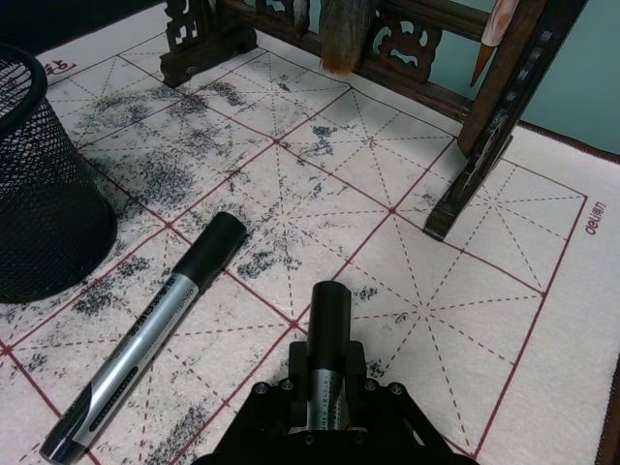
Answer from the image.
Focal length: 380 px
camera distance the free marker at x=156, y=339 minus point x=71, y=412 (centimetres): 2.5
